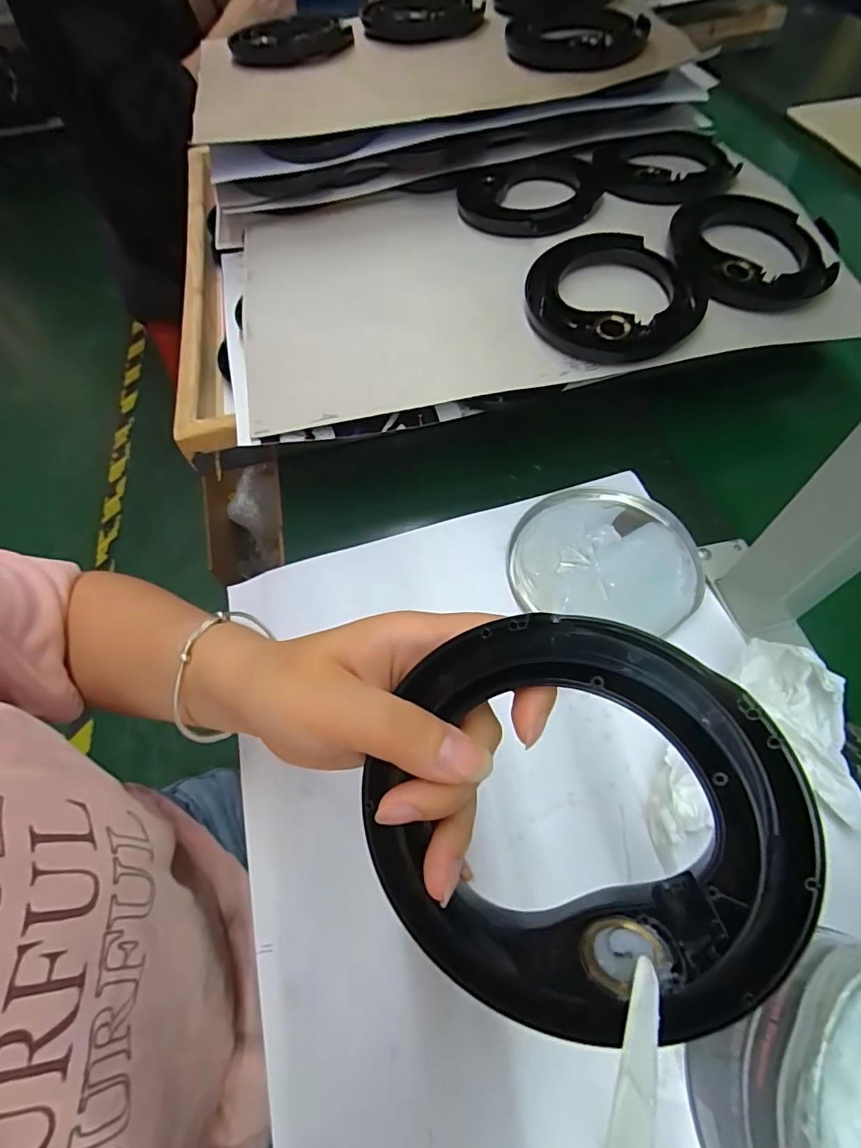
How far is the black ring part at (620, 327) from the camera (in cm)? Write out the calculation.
Endpoints: (525, 298), (707, 299)
True size ~ 14.2 cm
Size in pixels = sqrt((707 - 525)**2 + (299 - 298)**2) = 182 px
Focal length ~ 510 px
Depth = focal length * true size / size in pixels = 510 * 14.2 / 182 = 39.8 cm
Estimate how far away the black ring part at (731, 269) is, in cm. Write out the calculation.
Endpoints: (675, 263), (839, 263)
True size ~ 13.3 cm
Size in pixels = 839 - 675 = 164 px
Depth = focal length * true size / size in pixels = 510 * 13.3 / 164 = 41.4 cm
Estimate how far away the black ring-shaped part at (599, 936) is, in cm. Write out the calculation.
Endpoints: (364, 830), (823, 830)
True size ~ 14.5 cm
Size in pixels = 823 - 364 = 459 px
Depth = focal length * true size / size in pixels = 510 * 14.5 / 459 = 16.1 cm
